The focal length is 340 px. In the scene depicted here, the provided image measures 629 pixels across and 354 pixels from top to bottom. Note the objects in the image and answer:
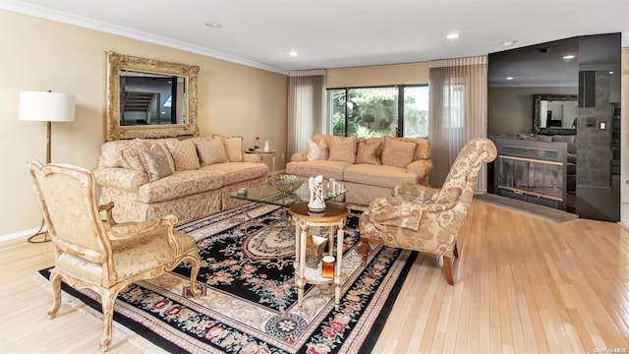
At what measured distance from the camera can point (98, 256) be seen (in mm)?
1824

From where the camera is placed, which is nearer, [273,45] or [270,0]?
[270,0]

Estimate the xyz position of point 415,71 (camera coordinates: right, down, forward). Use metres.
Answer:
(1.98, -2.07, 6.63)

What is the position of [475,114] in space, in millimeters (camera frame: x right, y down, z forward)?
(2902, -1127, 6098)

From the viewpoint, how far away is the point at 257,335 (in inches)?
76.6

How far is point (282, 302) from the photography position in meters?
2.31

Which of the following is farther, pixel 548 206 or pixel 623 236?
pixel 548 206

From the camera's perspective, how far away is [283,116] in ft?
25.7

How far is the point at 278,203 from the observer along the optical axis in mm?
3285

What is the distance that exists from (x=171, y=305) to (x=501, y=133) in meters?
5.42

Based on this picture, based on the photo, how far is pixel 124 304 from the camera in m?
2.26

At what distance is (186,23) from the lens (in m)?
4.04

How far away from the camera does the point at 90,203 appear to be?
5.76 ft

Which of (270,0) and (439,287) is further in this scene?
(270,0)

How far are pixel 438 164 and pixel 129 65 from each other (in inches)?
212

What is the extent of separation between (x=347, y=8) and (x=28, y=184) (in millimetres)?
3850

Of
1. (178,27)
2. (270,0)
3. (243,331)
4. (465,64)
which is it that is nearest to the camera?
(243,331)

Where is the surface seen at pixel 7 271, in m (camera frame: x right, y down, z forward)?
(-2.49, 0.77, 2.74)

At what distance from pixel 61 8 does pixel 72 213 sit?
9.55ft

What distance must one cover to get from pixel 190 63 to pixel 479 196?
17.2 ft

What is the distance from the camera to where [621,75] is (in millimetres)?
4602

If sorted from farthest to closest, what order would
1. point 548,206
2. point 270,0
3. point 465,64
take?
point 465,64 > point 548,206 > point 270,0

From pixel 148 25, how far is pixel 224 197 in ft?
7.66
